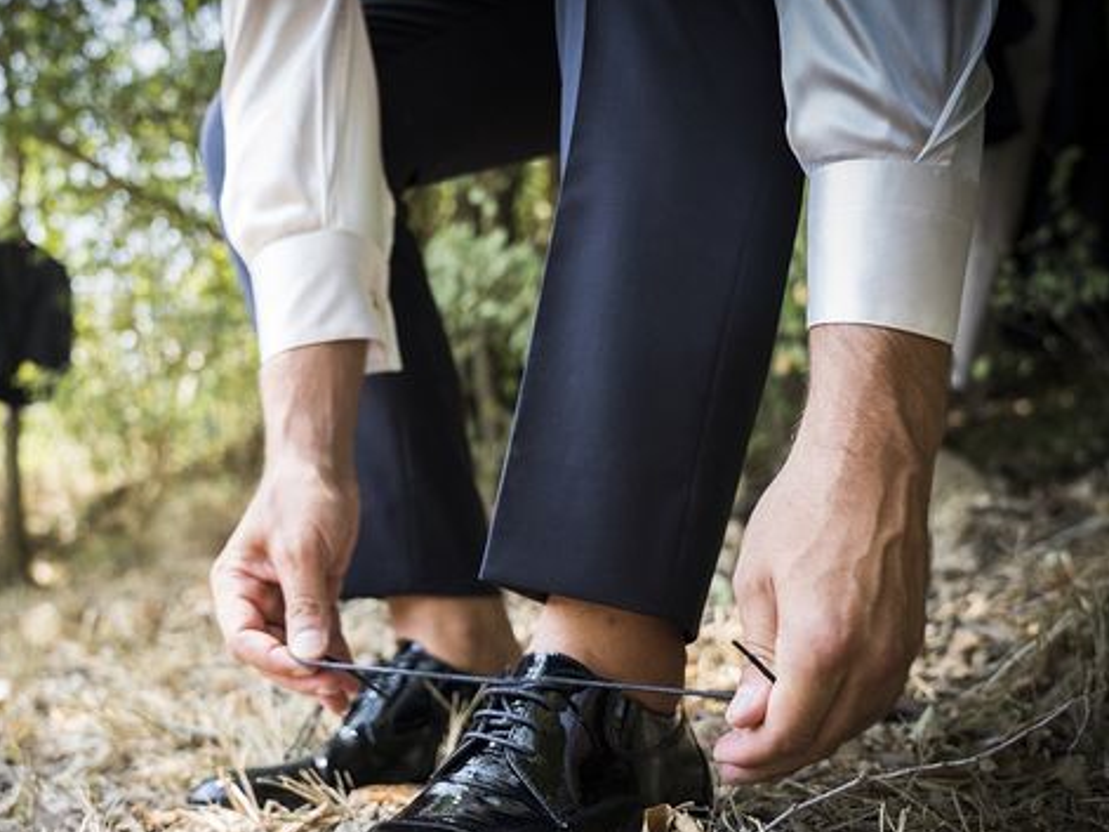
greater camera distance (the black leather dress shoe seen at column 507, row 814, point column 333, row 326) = point column 333, row 326
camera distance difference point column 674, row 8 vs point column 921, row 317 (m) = 0.113
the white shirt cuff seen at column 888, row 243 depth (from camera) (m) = 0.675
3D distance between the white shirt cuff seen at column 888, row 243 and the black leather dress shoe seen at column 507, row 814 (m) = 0.321
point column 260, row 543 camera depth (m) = 0.857
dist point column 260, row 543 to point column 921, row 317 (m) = 0.380
